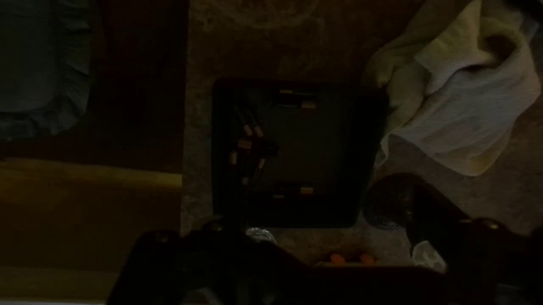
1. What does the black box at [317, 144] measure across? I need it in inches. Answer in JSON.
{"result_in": 6.8}
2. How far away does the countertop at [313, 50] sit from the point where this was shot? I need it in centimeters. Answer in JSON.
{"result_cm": 32.6}
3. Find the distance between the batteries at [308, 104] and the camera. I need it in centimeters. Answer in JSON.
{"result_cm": 33.6}
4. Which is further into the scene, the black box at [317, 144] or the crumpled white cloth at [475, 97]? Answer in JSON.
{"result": "black box"}
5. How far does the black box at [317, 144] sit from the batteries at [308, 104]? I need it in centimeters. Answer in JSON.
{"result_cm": 5.6}
